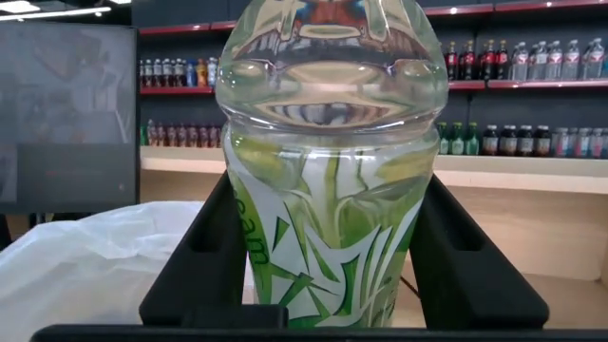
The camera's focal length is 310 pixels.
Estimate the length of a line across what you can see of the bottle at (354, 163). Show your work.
True span ≈ 5.6 cm
Opposite edges: (226, 163), (431, 163)
Span in the image = 431 − 226 = 205 px
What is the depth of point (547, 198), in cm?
45.2
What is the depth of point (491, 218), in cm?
47.9
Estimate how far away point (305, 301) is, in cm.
8.9
